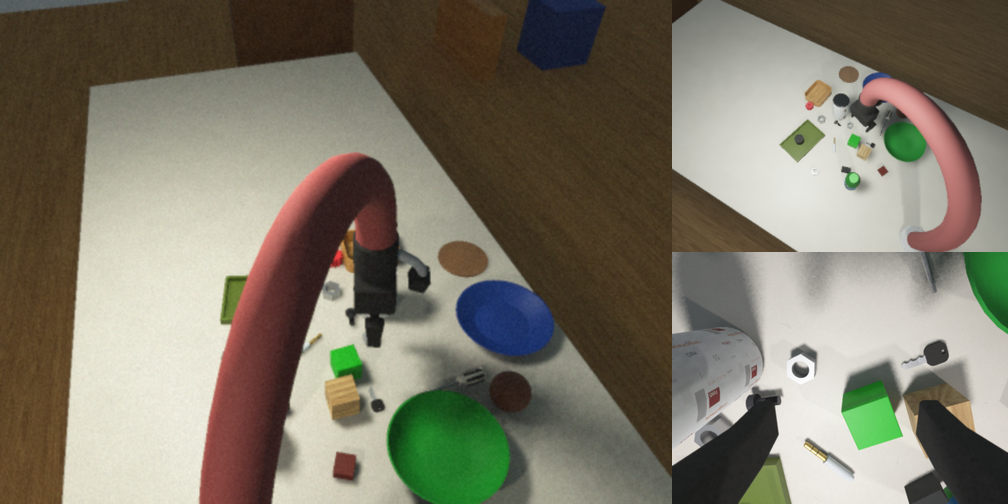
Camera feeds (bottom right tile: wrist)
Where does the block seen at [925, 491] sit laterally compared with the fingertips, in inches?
right: 3.4 inches
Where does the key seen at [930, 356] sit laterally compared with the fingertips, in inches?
right: 3.1 inches
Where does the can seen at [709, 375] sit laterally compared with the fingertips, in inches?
left: 3.3 inches
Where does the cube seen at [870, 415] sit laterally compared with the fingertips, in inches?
right: 0.8 inches
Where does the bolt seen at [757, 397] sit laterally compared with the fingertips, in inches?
left: 3.5 inches
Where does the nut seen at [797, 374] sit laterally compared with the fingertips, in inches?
left: 1.9 inches
